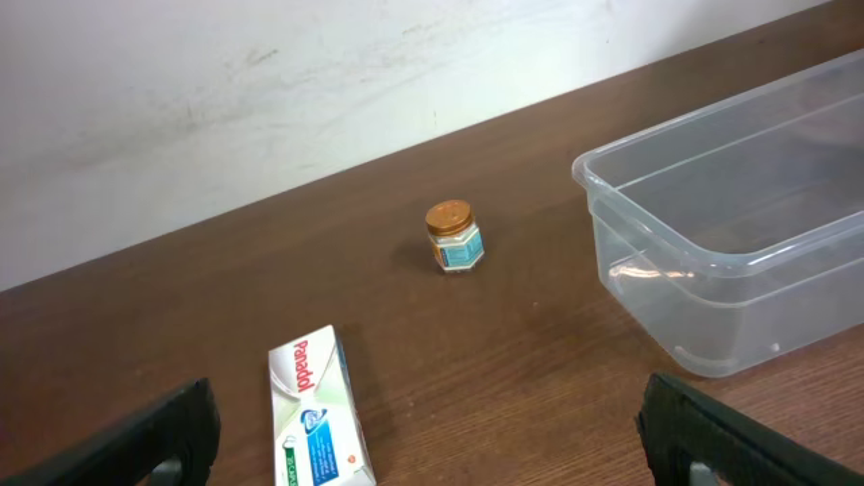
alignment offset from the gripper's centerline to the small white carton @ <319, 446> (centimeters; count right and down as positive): -6, 14
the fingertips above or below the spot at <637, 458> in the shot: above
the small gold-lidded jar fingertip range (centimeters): 27
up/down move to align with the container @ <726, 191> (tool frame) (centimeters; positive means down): 4
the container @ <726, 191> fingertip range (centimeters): 33
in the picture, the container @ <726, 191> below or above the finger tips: above
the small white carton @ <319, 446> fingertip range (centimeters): 18
